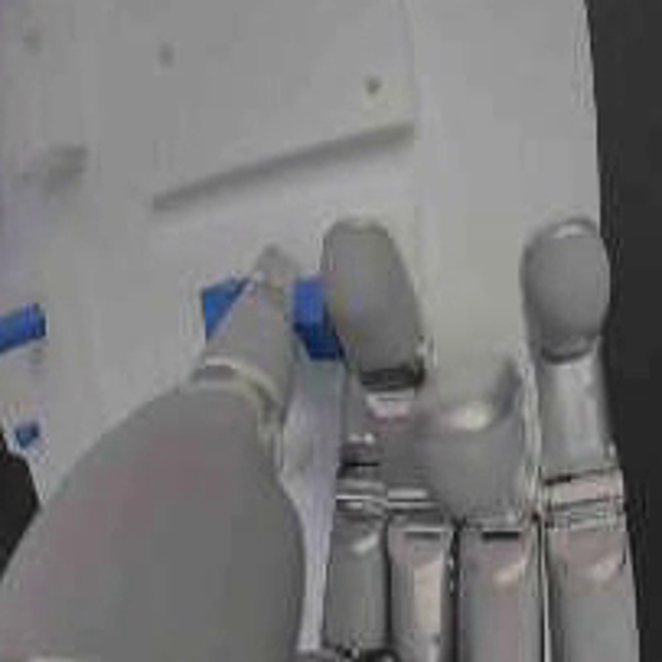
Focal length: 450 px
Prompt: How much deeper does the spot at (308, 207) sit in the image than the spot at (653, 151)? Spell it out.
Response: Four centimetres.

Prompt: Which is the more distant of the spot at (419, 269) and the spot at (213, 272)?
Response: The spot at (213, 272).

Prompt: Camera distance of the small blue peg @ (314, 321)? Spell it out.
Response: Thirteen centimetres.

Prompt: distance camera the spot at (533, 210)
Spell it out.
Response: Twelve centimetres.

